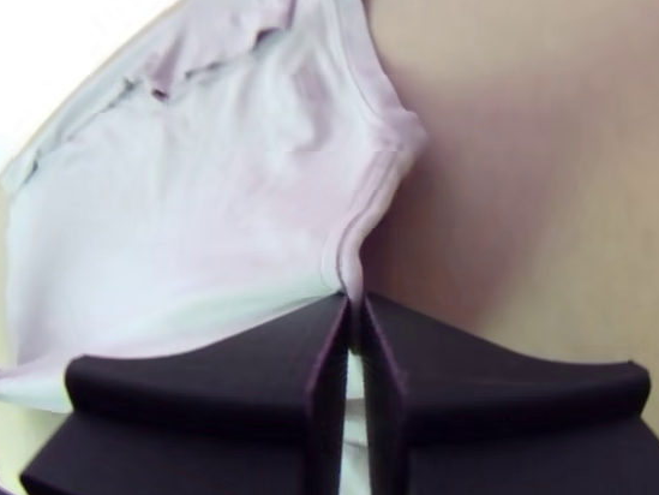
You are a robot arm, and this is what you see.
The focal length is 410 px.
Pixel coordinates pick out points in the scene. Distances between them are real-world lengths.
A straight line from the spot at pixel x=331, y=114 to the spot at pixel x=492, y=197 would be 113 millimeters long.
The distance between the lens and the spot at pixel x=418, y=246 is 227 millimeters.
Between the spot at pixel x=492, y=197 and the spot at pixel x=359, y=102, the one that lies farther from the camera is the spot at pixel x=359, y=102.
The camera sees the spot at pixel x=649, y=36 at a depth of 169 millimeters.
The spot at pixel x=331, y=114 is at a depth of 253 millimeters.
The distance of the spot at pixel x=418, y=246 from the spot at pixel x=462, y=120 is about 79 millimeters.
